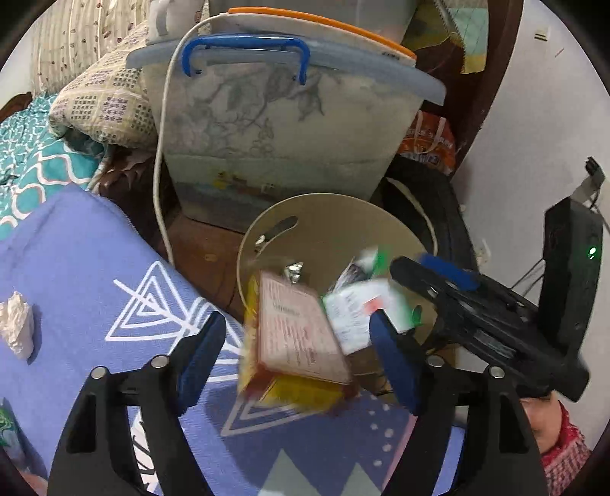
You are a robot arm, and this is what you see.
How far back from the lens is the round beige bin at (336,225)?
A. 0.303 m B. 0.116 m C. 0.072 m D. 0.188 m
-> A. 0.303 m
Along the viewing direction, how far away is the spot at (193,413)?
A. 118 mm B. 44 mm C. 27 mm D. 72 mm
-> A. 118 mm
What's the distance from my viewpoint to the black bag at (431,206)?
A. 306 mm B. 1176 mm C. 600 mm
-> C. 600 mm
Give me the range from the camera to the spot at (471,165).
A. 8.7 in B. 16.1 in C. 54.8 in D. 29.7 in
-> D. 29.7 in
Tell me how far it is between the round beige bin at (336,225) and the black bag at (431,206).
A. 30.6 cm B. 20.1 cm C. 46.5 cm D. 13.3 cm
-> C. 46.5 cm
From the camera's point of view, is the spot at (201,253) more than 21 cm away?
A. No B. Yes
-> B. Yes
